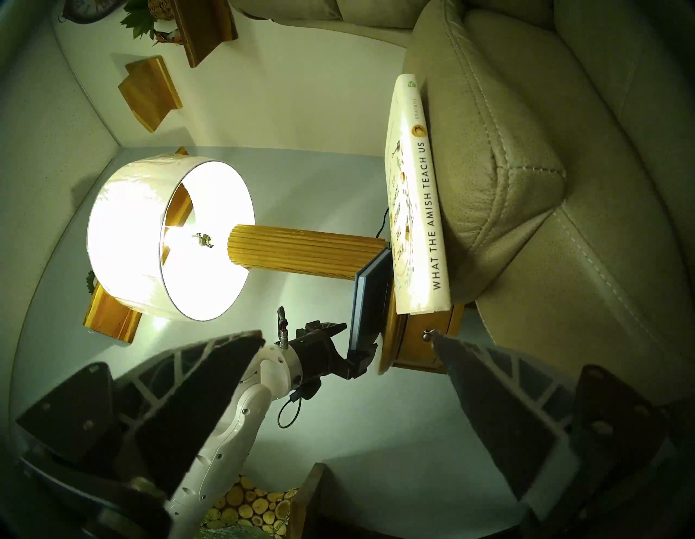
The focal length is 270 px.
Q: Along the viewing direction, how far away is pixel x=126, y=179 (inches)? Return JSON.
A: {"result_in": 22.4}
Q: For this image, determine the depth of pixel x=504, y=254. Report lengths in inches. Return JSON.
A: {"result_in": 6.7}
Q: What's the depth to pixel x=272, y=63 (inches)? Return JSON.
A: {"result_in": 40.3}
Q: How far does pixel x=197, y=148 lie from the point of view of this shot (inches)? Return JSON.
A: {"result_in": 59.3}
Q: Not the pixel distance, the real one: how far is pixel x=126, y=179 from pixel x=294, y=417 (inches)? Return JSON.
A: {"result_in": 33.3}
